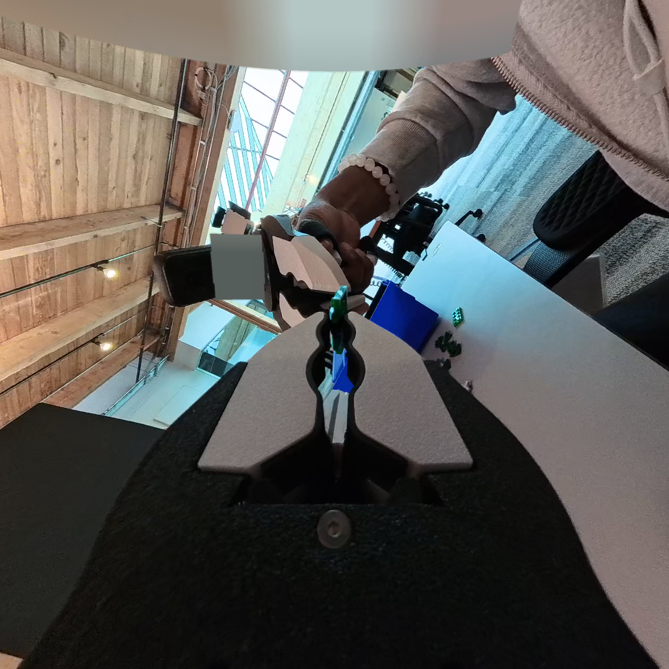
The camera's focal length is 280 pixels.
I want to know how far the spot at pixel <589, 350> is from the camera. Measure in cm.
21.7 centimeters, roughly.
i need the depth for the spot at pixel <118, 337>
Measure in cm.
463.9 centimeters or so.
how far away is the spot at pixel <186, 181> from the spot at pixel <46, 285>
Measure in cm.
Best guess: 219.4 centimeters.
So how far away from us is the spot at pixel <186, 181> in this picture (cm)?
I'd estimate 404.4 centimeters.
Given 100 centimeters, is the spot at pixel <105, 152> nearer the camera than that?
No
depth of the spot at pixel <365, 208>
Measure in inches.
11.1 inches, roughly.
